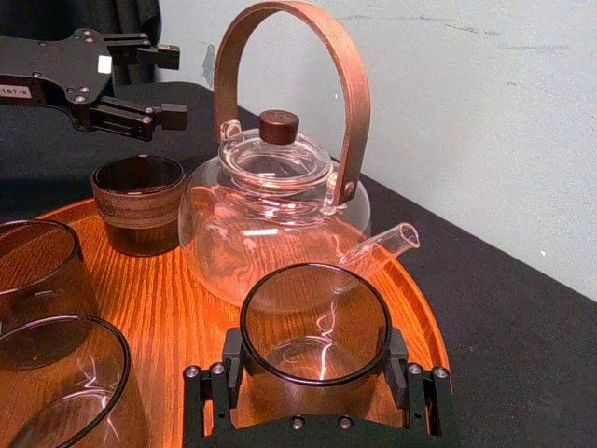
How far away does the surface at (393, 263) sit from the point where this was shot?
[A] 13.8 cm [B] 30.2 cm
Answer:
[B]
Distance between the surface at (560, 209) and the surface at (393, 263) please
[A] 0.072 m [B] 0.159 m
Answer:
[B]
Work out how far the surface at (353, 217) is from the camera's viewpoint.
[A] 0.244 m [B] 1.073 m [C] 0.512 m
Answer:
[A]
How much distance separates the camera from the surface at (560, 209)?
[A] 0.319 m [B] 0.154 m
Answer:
[A]
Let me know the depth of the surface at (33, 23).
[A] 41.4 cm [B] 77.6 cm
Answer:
[B]
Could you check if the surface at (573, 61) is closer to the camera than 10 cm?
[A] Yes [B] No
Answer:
[B]
